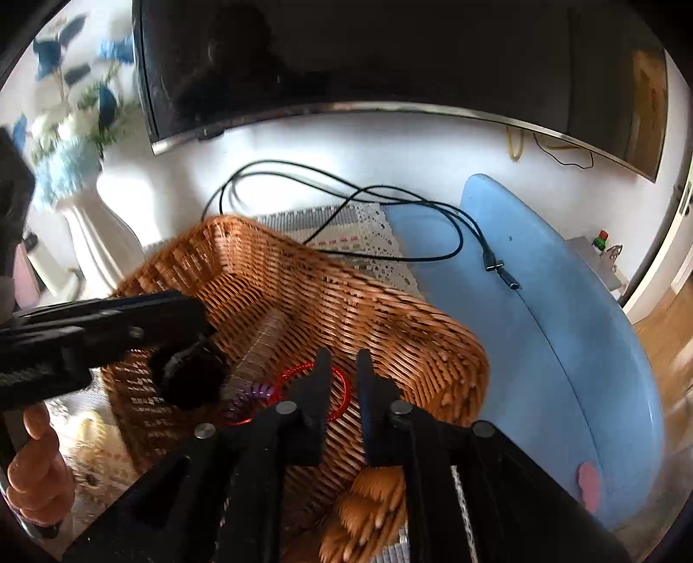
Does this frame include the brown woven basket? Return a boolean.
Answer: True
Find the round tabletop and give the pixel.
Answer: Not in this picture
